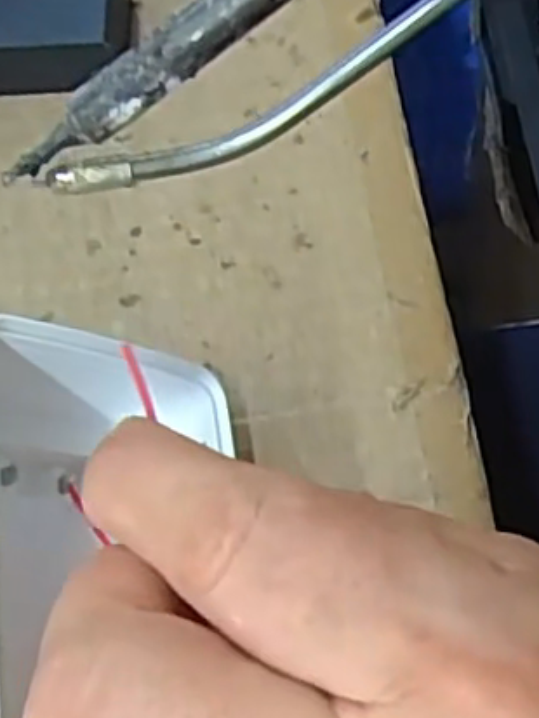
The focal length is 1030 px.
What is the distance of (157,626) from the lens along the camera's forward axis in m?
0.124

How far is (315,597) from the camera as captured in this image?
115 mm

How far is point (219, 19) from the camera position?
149 mm

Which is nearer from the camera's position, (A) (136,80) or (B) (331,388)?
(A) (136,80)

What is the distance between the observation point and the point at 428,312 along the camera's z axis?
0.224 m

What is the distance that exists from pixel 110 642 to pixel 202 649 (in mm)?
11

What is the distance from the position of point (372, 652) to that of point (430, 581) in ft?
0.034

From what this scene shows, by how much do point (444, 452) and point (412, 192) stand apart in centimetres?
6.4

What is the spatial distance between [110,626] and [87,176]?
7.2cm

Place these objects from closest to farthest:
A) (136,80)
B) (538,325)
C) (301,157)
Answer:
1. (136,80)
2. (301,157)
3. (538,325)

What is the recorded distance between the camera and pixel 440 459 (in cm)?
21.0

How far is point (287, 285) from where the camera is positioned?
9.10 inches

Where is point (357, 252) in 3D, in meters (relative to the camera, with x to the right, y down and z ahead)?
(0.020, -0.024, 0.232)

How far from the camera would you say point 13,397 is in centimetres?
19.9

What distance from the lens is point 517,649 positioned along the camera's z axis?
0.356ft

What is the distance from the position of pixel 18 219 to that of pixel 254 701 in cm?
16.1

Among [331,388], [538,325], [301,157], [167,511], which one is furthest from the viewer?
[538,325]

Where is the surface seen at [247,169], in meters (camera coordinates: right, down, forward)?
(-0.005, -0.044, 0.241)

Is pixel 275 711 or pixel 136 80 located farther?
pixel 136 80

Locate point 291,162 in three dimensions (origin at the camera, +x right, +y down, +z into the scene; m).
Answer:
(0.006, -0.046, 0.243)

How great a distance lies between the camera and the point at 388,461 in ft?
0.692
